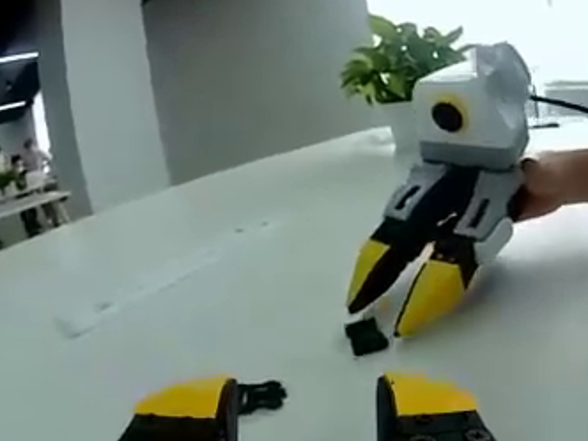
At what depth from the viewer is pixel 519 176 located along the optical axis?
0.227 meters

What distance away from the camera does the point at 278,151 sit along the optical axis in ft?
9.563

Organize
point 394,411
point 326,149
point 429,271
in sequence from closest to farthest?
point 394,411 < point 429,271 < point 326,149

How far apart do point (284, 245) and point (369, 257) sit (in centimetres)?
18.8

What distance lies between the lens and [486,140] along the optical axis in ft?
0.738

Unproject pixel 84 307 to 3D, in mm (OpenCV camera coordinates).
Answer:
(-216, 91, 338)

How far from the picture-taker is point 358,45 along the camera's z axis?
2276 millimetres

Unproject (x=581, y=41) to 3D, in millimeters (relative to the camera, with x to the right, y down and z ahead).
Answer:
(1650, -1005, 1496)

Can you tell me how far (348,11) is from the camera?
87.71 inches

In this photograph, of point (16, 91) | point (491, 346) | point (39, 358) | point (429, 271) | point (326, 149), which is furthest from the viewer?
point (16, 91)

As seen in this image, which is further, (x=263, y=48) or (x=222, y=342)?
(x=263, y=48)

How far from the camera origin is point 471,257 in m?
0.213

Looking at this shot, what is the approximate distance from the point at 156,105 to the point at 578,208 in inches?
152.25

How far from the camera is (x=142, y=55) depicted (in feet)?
8.424

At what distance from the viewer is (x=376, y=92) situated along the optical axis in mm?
934

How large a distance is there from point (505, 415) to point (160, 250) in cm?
45.2

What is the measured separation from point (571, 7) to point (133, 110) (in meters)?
3.042

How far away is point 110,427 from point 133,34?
2997 millimetres

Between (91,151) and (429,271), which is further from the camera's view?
(91,151)

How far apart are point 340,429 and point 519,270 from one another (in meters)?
0.195

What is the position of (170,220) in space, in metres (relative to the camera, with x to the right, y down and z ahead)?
(-0.224, 0.001, 0.660)

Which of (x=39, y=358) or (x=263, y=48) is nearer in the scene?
(x=39, y=358)

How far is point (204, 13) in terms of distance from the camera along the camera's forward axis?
2891mm
